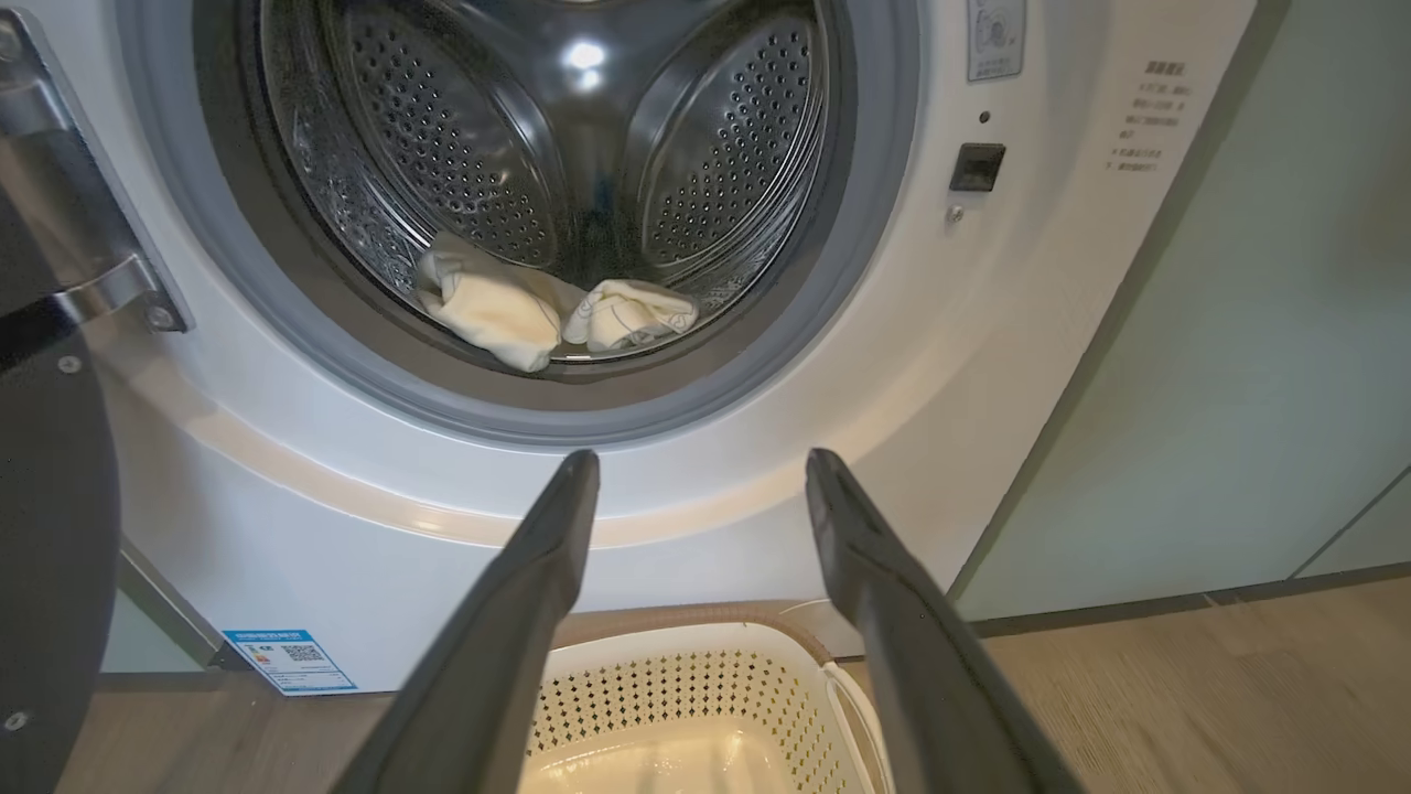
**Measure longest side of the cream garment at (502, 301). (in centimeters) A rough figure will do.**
11 cm

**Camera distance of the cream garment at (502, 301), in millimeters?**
358 mm

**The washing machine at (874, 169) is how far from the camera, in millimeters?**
254 mm

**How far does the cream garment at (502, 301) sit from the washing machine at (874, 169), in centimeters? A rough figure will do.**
24 cm

